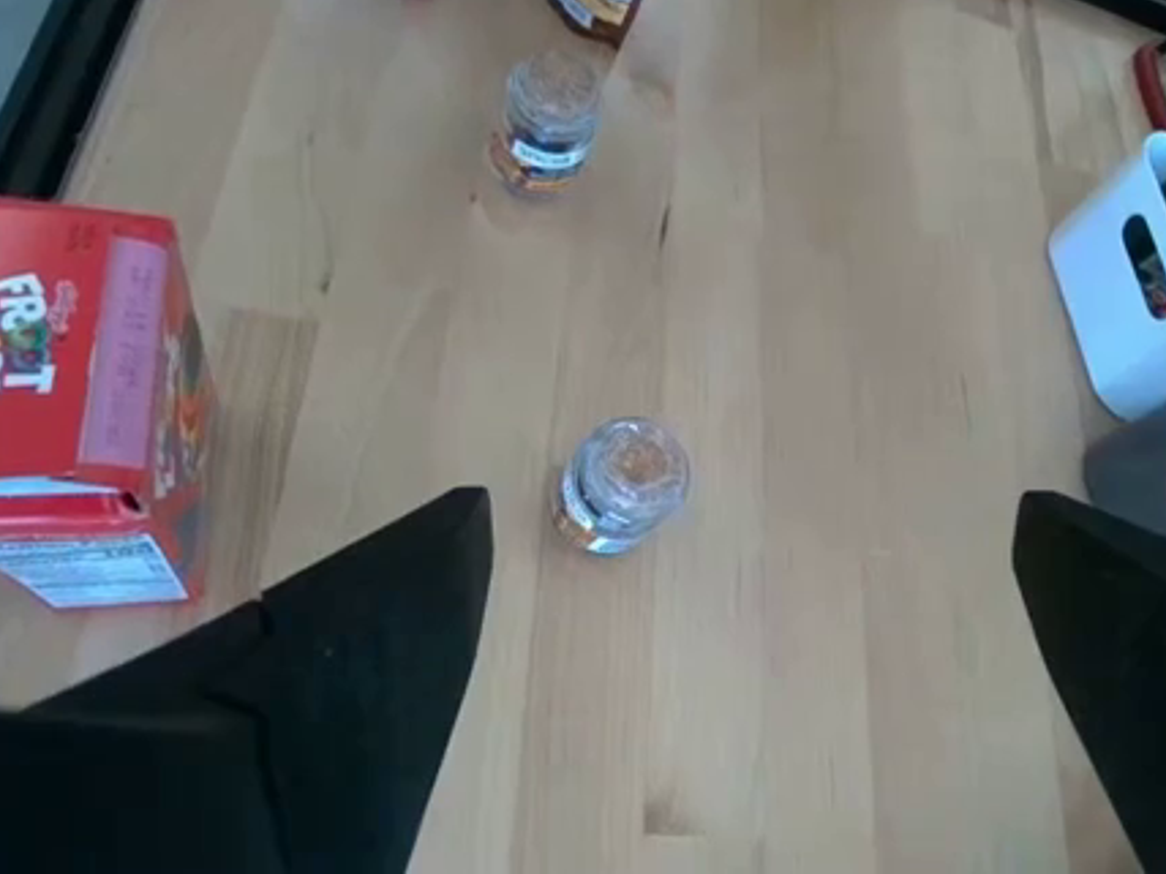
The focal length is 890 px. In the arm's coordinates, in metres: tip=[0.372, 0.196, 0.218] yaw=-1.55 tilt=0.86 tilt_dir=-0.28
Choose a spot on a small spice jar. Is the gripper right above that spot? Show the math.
Small spice jar: pixel (540, 142)
Where the gripper would land: (488, 708)
Offset right in the picture ≈ -0.007 m (as if seen from straight overhead; perspective puts the point's pixel right of the landing spot)
Offset up in the picture ≈ 0.214 m
Picture right, in the arm's axes = (cos(yaw), sin(yaw)) = (cos(-1.55), sin(-1.55)) = (0.021, -1.000)
Picture up, in the arm's axes = (-sin(yaw), cos(yaw)) = (1.000, 0.021)
Move = offset right × picture right + offset up × picture up = -0.007 × (0.021, -1.000) + 0.214 × (1.000, 0.021) = (0.214, 0.011) m
New position = tip + move = (0.372, 0.196) + (0.214, 0.011) = (0.586, 0.207) m
Distance to move = √(0.214² + 0.011²) = 0.214 m
Lined up (within 0.02 m)? 0.214 ≥ 0.02, so no
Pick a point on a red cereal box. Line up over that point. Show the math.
Red cereal box: pixel (64, 466)
Where the gripper would land: (488, 708)
Offset right in the picture ≈ -0.108 m
Offset up in the picture ≈ 0.030 m
Picture right, in the arm's axes = (cos(yaw), sin(yaw)) = (cos(-1.55), sin(-1.55)) = (0.021, -1.000)
Picture up, in the arm's axes = (-sin(yaw), cos(yaw)) = (1.000, 0.021)
Move = offset right × picture right + offset up × picture up = -0.108 × (0.021, -1.000) + 0.030 × (1.000, 0.021) = (0.028, 0.109) m
New position = tip + move = (0.372, 0.196) + (0.028, 0.109) = (0.400, 0.305) m
Distance to move = √(0.028² + 0.109²) = 0.113 m
Lined up already (within 0.02 m)? 0.113 ≥ 0.02, so no
